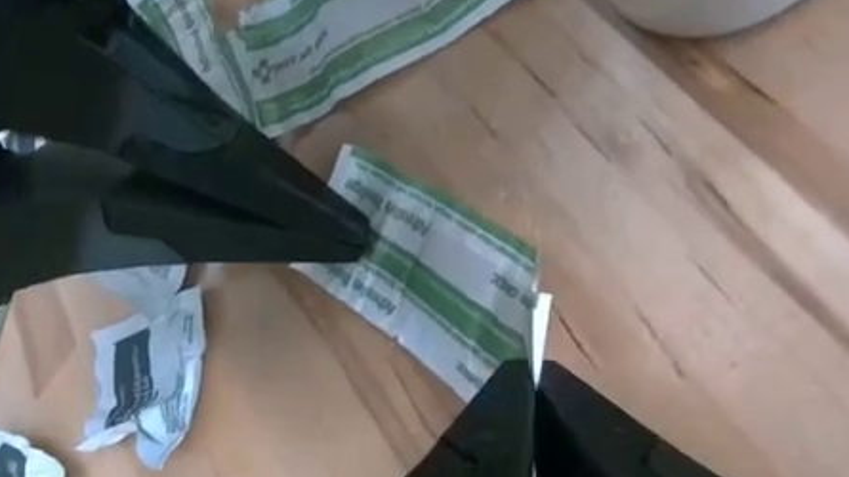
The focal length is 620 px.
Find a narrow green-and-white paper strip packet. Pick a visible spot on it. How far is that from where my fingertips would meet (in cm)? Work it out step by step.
Where the fingertips would meet: pixel (539, 381), depth ≈ 10.9 cm
Narrow green-and-white paper strip packet: pixel (439, 285), depth ≈ 13.2 cm
Ahead = object depth - fingertip depth = 13.2 - 10.9 = 2.3 cm
Right of the fingertips ≈ -1.9 cm
Down from the fingertips ≈ -1.7 cm
Straight-line distance = sqrt(ahead^2 + right^2 + down^2) = sqrt(2.3^2 + (-1.9)^2 + (-1.7)^2) = 3.4 cm
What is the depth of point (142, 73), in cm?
11.4
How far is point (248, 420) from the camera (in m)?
0.159
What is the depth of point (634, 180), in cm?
11.6
